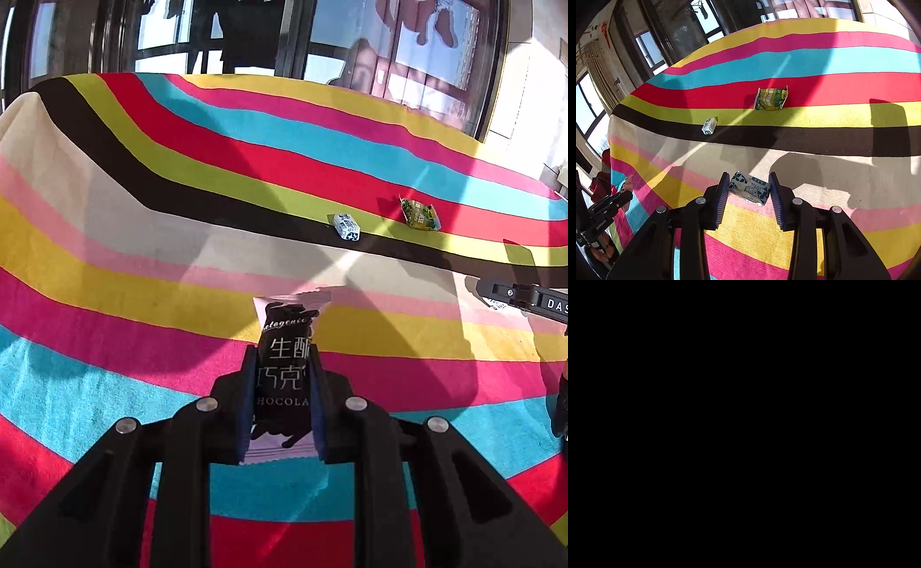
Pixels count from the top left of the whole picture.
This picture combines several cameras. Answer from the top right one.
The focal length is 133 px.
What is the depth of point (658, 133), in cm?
32.2
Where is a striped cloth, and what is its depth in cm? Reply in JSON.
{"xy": [834, 140], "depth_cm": 14.4}
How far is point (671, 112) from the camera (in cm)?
33.1
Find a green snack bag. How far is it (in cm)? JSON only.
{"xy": [771, 99], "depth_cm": 21.5}
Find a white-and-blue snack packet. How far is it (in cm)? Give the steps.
Pixel: (749, 189)
Opposite edges: (730, 180), (768, 196)
Size in pixels = sqrt((768 - 730)^2 + (196 - 180)^2) = 41 px
True size: about 3.5 cm
Depth = focal length * true size / size in pixels = 133 * 3.5 / 41 = 11.4 cm
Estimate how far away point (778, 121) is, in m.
0.203
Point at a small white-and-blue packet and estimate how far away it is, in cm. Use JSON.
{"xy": [710, 126], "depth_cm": 24.1}
